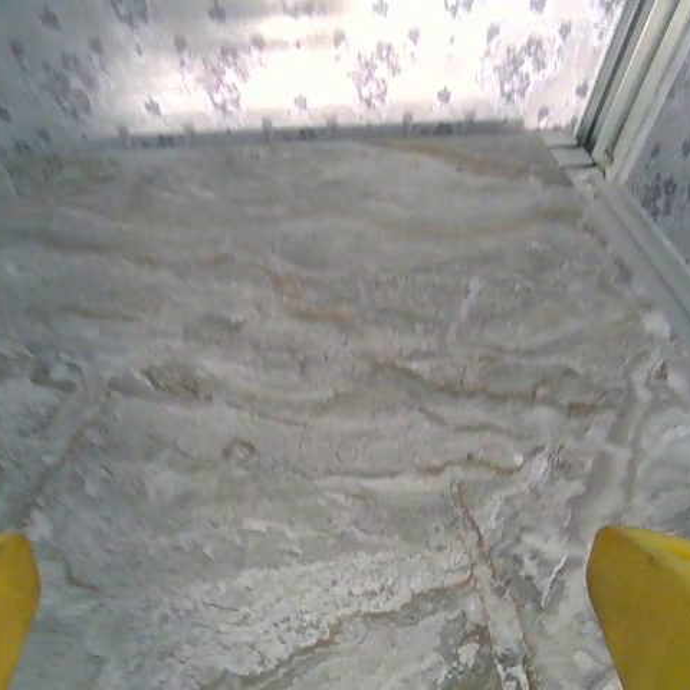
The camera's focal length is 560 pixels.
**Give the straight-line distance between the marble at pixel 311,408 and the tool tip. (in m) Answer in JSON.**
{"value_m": 0.177}

